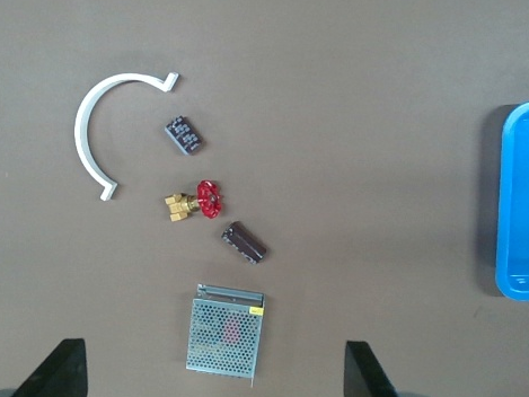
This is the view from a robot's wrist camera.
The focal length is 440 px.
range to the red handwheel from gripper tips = 42 cm.
